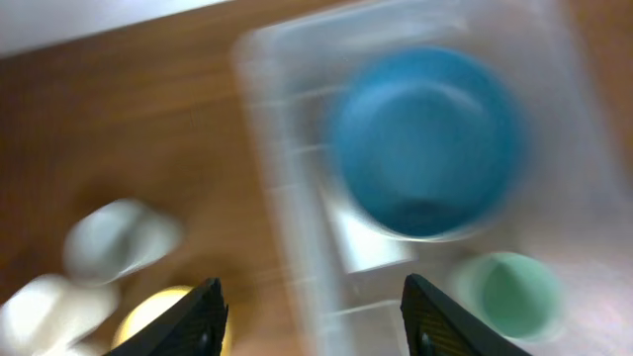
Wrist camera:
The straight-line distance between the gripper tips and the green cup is 11.9 inches.
